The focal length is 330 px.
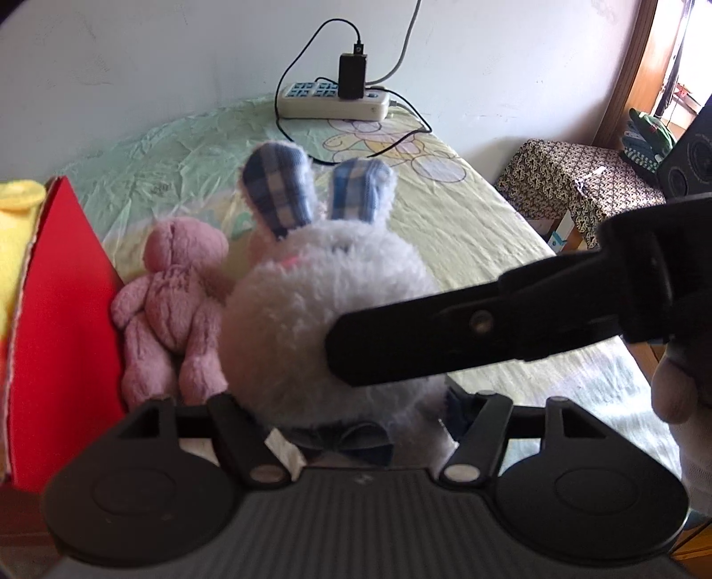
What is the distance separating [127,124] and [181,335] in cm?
49.1

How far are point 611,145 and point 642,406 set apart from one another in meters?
1.139

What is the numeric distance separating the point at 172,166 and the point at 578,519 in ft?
1.550

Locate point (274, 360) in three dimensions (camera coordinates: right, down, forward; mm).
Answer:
(-26, 18, 89)

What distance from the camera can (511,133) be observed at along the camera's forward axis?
2.541 ft

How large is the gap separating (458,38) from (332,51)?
10.74 inches

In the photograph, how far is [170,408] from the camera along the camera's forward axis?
8.2 centimetres

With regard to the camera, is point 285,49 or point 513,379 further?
point 285,49

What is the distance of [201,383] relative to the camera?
15.9cm

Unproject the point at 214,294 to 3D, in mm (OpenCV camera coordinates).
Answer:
(-101, -1, 202)

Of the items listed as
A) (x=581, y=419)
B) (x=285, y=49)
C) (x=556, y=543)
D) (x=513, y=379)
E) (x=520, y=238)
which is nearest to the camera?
(x=556, y=543)

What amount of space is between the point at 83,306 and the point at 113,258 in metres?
0.150

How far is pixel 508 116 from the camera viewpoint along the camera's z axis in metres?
0.723

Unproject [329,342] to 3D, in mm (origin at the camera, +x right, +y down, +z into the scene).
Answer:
(-10, 12, 88)

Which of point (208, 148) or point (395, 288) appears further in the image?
point (208, 148)

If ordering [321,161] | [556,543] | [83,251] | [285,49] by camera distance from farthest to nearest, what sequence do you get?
[285,49], [321,161], [83,251], [556,543]

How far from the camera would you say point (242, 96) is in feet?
1.563

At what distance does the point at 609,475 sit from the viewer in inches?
1.87

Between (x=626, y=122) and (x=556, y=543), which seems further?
(x=626, y=122)

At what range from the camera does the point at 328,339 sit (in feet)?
0.289

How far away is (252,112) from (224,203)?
0.805 ft

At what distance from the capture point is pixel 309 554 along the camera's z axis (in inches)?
1.53

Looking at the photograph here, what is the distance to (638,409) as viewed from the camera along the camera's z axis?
7.63 inches
